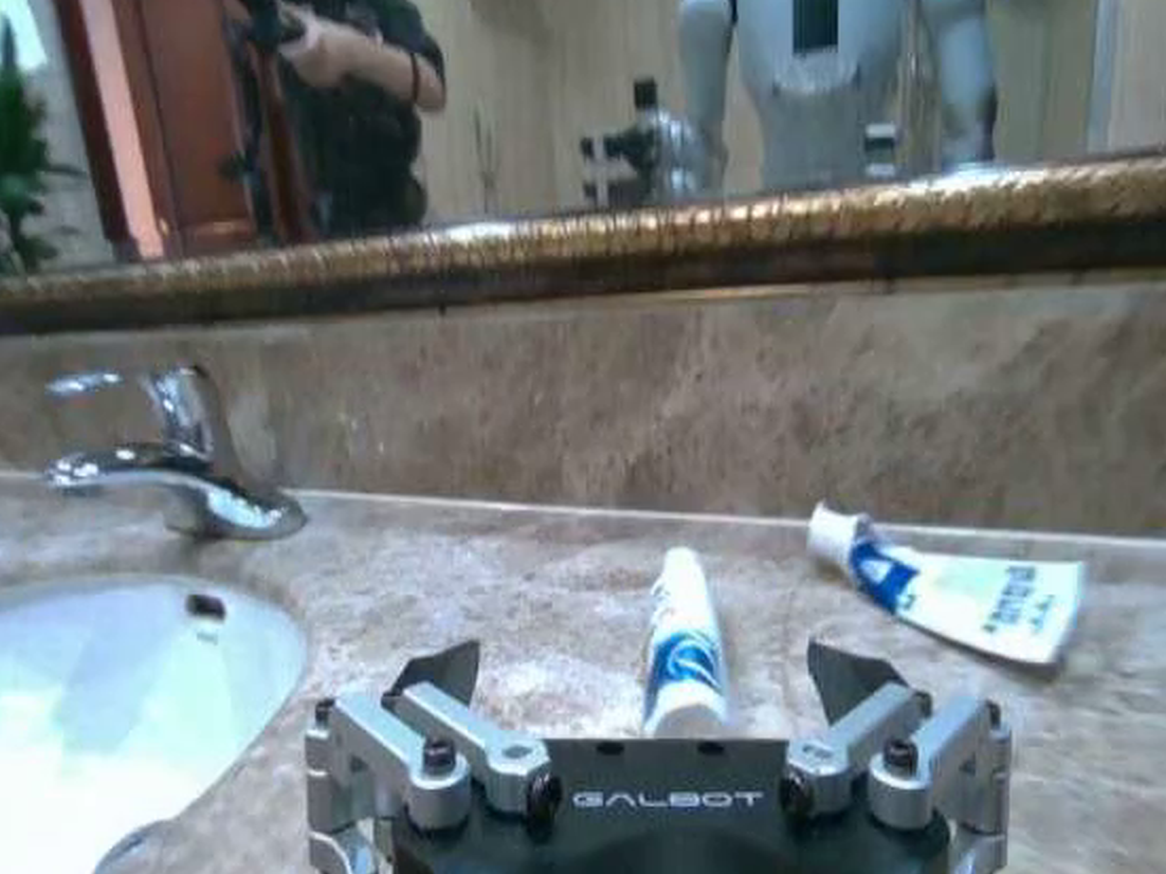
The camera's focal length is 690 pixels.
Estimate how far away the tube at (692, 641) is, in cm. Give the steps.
Physical span ≈ 3.6 cm
Opposite edges: (648, 641), (722, 641)
Span in the image = 722 − 648 = 74 px
Distance from the camera = focal length × physical span ÷ span in the image = 690 × 3.6 ÷ 74 = 33.6 cm
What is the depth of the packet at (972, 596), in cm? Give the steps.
Physical span ≈ 13.6 cm
Opposite edges: (825, 564), (1075, 619)
Span in the image = √((1075 − 825)² + (619 − 564)²) = 256 px
Distance from the camera = focal length × physical span ÷ span in the image = 690 × 13.6 ÷ 256 = 36.7 cm
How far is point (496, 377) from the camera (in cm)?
57.2
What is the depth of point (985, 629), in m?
0.361
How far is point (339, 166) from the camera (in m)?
1.463
